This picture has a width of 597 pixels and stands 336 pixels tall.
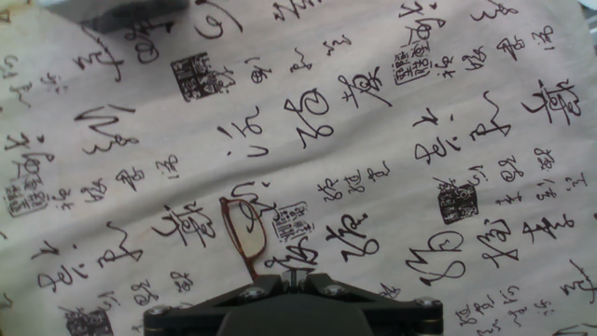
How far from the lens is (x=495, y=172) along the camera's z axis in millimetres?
346

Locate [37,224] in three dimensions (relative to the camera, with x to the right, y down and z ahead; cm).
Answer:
(-20.0, 4.6, 32.1)

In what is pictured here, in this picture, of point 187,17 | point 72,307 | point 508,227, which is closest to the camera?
point 187,17

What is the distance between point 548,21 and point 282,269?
29.0cm

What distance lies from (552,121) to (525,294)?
0.148 m

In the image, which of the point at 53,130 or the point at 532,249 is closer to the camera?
the point at 53,130

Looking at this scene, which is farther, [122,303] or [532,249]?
[532,249]

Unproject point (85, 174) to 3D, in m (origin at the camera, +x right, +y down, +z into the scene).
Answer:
(-0.164, 0.008, 0.321)

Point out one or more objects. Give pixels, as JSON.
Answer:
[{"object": "glasses", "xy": [244, 231]}]

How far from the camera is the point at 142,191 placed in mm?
324

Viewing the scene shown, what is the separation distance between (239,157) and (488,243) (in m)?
0.219

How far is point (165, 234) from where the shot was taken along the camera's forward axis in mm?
332

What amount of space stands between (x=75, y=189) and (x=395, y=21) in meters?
0.275

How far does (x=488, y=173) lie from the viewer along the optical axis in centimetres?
34.6

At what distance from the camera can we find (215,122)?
1.062 ft

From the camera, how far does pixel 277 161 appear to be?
0.330 meters

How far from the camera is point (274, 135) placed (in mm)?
327

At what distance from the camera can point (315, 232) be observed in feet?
1.122
